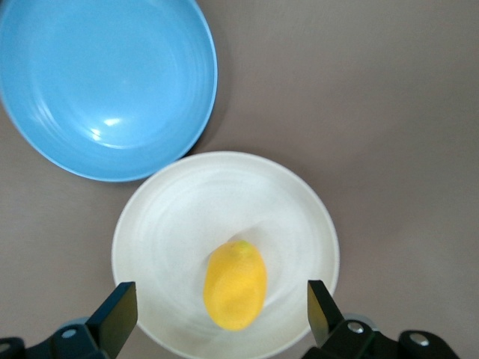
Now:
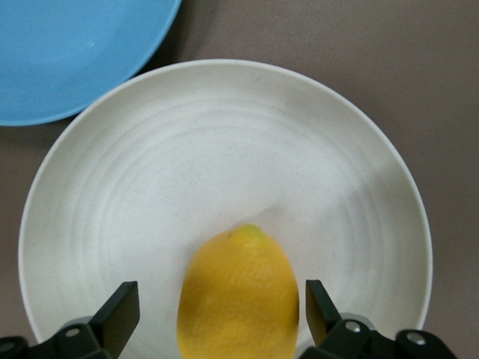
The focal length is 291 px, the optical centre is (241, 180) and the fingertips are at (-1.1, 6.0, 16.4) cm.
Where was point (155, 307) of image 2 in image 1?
[184, 281]
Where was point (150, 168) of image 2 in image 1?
[184, 203]
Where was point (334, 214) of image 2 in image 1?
[290, 232]
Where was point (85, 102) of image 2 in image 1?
[151, 171]
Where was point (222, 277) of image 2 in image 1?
[228, 268]
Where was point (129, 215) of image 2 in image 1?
[171, 229]
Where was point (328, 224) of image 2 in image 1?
[287, 238]
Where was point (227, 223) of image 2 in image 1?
[228, 235]
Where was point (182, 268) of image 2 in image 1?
[202, 260]
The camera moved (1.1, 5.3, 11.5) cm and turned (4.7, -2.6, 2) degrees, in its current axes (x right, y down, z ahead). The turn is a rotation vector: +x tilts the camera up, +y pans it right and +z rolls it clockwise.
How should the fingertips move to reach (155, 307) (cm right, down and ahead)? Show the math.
In image 1: (184, 281)
Lens distortion: small
With the camera's turn undone = (184, 281) rotated by (-4.7, 2.6, -2) degrees = (200, 309)
Disparity in x = 200 - 155 = 45 px
Pixels from centre = 200 - 241 = -41 px
Depth = (focal length * move right - pixels from centre * move ahead) / disparity = (291 * 1.1 - (-41) * 11.5) / 45 = (320.1 - (-471.5)) / 45 = 791.6 / 45 = 17.6 cm
Right of the camera = (x - centre x) * depth / focal length = (155 - 241) * 17.6 / 291 = -5.2 cm
Down from the camera = (y - centre y) * depth / focal length = (307 - 180) * 17.6 / 291 = 7.7 cm
From the fingertips = (right, down, depth) - fingertips = (-5.2, 7.7, 17.6) - (-1.1, 6.0, 16.4) = (-4.1, 1.7, 1.2) cm
Is that point where the fingertips would close? no
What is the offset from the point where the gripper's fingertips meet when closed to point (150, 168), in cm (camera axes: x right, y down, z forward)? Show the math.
In image 1: (184, 203)
Lens distortion: small
With the camera's turn undone = (184, 203) rotated by (-4.7, 2.6, -2) degrees = (198, 229)
Disparity in y = 229 - 168 = 61 px
Pixels from centre = 229 - 180 = 49 px
Depth = (focal length * move down - pixels from centre * move ahead) / disparity = (291 * 5.3 - 49 * 11.5) / 61 = (1542.3 - 563.5) / 61 = 978.8 / 61 = 16.0 cm
Right of the camera = (x - centre x) * depth / focal length = (150 - 241) * 16.0 / 291 = -5.0 cm
Down from the camera = (y - centre y) * depth / focal length = (168 - 180) * 16.0 / 291 = -0.7 cm
From the fingertips = (right, down, depth) - fingertips = (-5.0, -0.7, 16.0) - (-1.1, 6.0, 16.4) = (-3.9, -6.7, -0.4) cm
Is that point where the fingertips would close? no
